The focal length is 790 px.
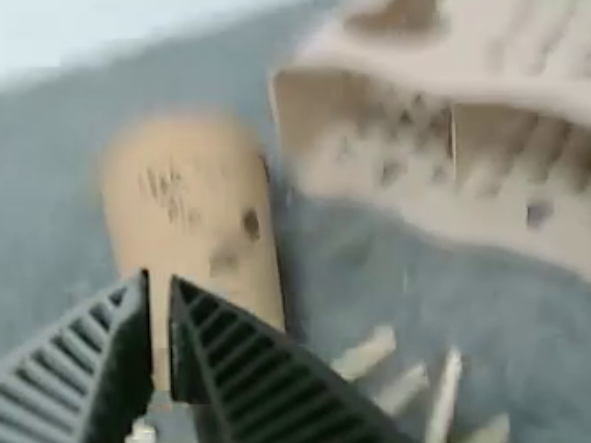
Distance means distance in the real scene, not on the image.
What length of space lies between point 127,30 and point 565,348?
13.97 inches

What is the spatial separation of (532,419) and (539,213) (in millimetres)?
87

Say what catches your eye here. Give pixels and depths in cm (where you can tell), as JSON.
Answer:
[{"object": "upside-down paper cup", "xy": [190, 203]}, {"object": "chopsticks", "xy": [424, 385], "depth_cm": 27.5}]

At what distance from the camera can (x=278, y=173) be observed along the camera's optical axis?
358 millimetres

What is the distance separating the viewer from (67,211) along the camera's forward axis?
0.382 metres

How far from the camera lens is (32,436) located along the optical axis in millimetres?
88

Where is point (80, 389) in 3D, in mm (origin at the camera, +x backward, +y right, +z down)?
(-97, -26, 21)

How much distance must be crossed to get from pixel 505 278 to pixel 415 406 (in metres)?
0.061

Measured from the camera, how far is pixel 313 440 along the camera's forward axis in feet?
0.297

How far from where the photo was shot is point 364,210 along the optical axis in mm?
333

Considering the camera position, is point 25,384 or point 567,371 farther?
point 567,371

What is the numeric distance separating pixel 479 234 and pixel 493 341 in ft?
0.157

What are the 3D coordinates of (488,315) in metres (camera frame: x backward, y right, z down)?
(-0.290, 0.067, 0.033)

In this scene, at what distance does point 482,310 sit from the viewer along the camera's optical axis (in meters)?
0.291

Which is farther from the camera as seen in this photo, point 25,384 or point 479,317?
point 479,317

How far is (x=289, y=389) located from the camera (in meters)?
0.098

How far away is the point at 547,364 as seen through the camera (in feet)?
0.903

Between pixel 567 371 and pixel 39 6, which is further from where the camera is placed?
pixel 39 6
